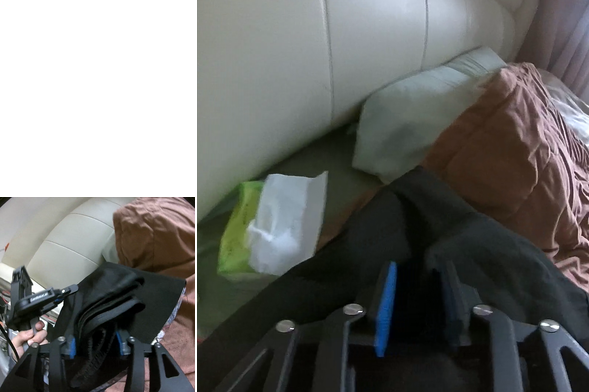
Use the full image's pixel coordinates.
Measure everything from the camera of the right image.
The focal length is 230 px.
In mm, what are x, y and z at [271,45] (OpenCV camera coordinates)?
(-123, -148, 160)

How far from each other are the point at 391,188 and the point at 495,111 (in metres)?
0.19

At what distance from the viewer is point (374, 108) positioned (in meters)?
0.32

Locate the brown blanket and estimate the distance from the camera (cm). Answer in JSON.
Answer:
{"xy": [570, 181], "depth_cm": 32.2}

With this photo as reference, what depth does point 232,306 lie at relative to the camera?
183mm

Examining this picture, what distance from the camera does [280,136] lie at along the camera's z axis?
0.25 m

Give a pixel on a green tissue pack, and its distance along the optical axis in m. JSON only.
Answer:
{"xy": [266, 225], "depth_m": 0.197}

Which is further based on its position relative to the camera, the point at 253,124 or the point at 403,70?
the point at 403,70

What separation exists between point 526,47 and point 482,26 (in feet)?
2.42

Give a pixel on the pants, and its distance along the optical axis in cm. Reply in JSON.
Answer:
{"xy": [490, 258], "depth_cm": 13.5}

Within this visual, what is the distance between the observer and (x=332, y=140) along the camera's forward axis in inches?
14.49

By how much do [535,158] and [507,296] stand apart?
23.5 centimetres

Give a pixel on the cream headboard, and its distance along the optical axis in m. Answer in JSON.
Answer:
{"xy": [274, 76], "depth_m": 0.187}

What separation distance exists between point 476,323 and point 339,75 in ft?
0.96

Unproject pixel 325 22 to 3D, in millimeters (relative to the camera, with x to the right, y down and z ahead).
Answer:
(-80, -194, 190)

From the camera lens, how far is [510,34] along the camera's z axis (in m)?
0.76

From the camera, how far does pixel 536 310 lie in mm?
106

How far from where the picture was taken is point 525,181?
0.27 metres

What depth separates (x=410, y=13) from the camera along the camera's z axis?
274 mm

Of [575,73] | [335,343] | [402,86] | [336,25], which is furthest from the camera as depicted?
[575,73]

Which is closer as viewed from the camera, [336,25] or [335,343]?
[335,343]
